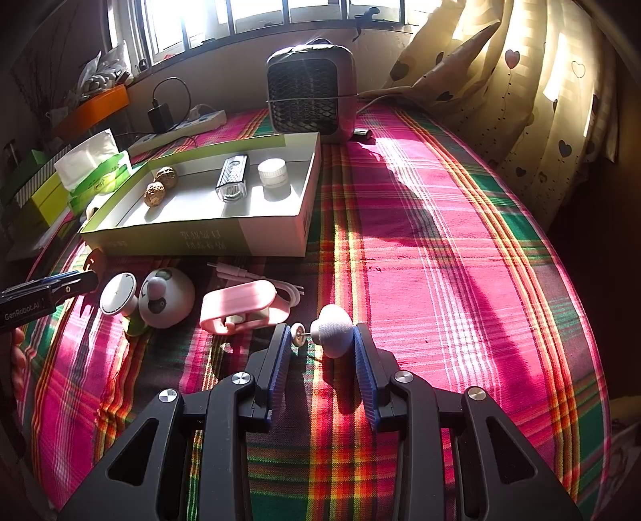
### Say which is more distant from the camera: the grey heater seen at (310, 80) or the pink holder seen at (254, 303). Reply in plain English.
Comparing the pink holder seen at (254, 303) and the grey heater seen at (310, 80), the more distant object is the grey heater.

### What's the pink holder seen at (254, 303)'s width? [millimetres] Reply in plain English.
A grasp on the pink holder seen at (254, 303) requires a jaw opening of about 25 mm.

